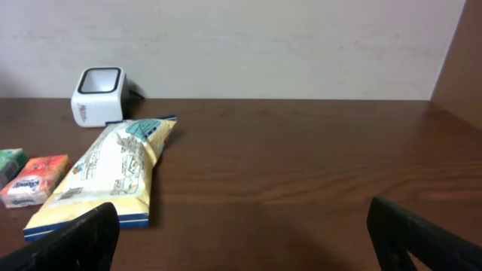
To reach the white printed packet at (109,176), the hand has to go left.
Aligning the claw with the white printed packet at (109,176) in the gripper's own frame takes 16 centimetres left and 10 centimetres down.
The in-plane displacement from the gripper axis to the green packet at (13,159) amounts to 32 centimetres left and 10 centimetres down.
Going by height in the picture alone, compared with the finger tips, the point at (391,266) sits lower.
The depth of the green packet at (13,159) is 34 centimetres.
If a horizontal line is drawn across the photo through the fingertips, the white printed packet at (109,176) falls above it.
